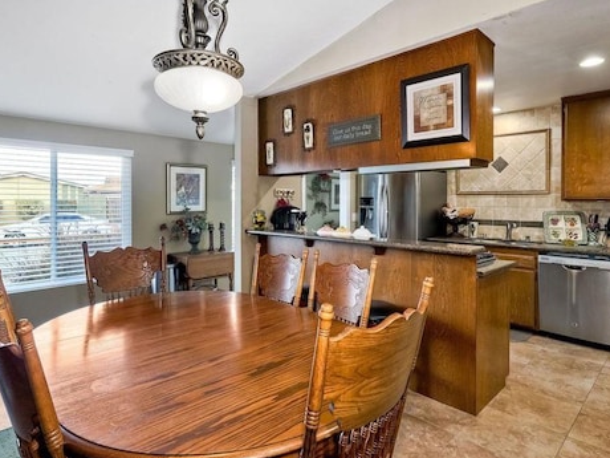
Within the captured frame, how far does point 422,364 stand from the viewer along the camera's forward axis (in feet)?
8.72

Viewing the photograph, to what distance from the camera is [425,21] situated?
2.40 meters

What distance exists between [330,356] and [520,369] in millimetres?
2936

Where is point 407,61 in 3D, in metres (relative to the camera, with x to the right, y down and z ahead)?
(0.72, -1.18, 2.62)

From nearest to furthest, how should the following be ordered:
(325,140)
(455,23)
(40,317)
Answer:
(455,23) → (325,140) → (40,317)

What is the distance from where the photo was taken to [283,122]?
3614mm

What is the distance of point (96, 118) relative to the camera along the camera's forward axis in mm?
3820

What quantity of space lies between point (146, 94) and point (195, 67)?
2215mm

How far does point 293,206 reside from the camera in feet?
13.3

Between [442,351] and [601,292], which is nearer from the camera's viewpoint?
[442,351]

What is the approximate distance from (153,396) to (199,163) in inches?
159

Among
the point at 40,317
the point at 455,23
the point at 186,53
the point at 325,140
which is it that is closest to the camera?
the point at 186,53

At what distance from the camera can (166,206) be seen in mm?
4602

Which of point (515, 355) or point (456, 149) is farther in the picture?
point (515, 355)

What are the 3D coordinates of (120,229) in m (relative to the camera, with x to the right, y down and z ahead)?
(-2.07, -0.01, 4.33)

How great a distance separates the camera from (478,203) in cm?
469

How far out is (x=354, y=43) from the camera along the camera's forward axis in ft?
9.33

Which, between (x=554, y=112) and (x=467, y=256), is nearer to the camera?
(x=467, y=256)

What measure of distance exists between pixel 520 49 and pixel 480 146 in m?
0.84

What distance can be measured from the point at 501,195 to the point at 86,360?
4452 millimetres

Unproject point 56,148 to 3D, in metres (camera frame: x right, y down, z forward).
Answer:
(-2.49, -0.82, 3.83)

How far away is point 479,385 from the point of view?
2435 mm

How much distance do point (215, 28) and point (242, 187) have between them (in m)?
1.50
